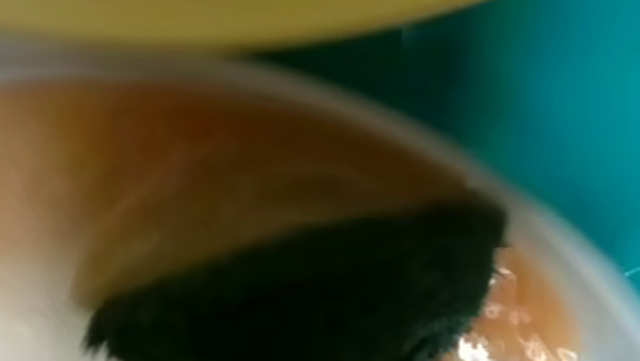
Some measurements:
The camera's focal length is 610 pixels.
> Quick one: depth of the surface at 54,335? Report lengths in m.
~0.098m
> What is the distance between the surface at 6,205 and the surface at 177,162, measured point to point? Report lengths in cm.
~2.6cm
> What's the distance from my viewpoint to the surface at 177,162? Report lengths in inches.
~3.4in
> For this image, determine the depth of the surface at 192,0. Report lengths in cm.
~7.4cm
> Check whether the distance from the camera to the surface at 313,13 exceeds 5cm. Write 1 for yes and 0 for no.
1
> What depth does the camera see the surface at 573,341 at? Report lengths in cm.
~10.1cm
